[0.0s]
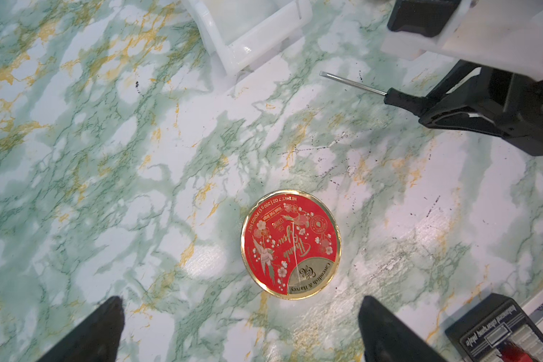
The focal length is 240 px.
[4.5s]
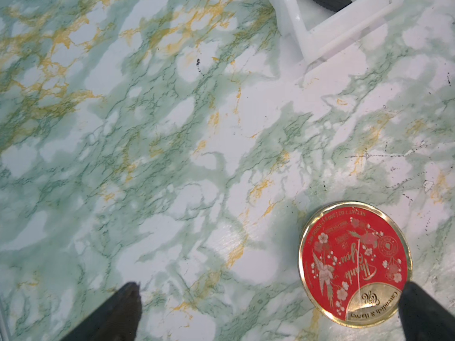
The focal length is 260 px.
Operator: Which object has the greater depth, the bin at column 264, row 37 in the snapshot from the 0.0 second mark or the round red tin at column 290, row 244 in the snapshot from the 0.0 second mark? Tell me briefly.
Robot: That would be the bin.
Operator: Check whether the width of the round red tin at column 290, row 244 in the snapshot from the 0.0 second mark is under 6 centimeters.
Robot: no
